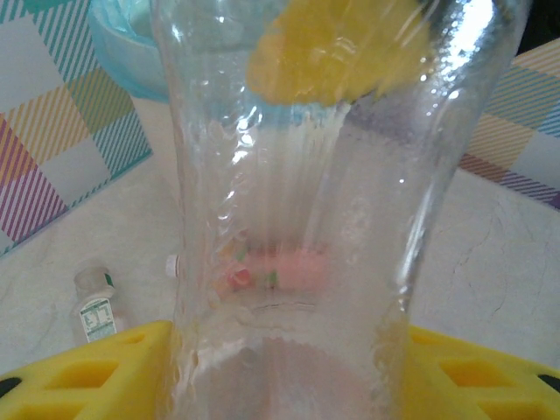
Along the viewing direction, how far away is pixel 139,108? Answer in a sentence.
By my estimate, pixel 139,108 is 12.9 inches from the camera.
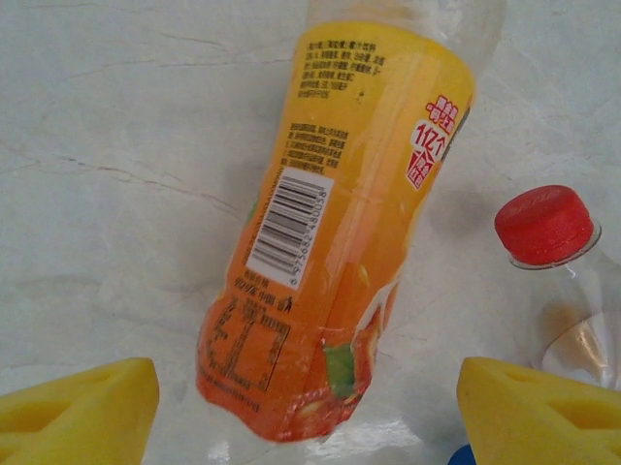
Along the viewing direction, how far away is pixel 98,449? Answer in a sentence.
By my estimate, pixel 98,449 is 2.7 inches from the camera.
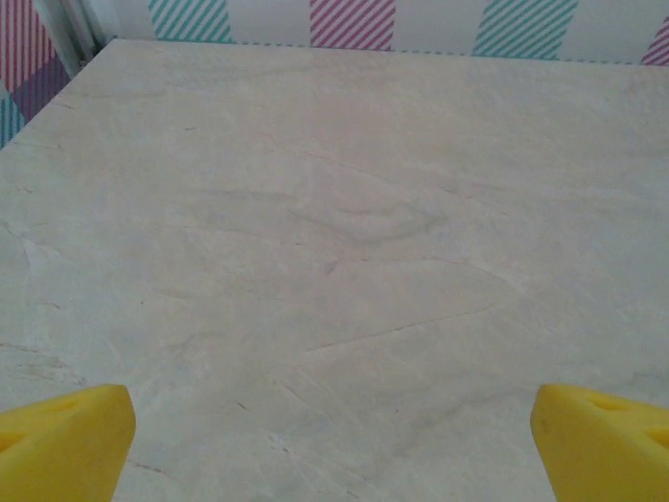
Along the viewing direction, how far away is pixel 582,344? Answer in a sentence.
By my estimate, pixel 582,344 is 8.1 inches from the camera.
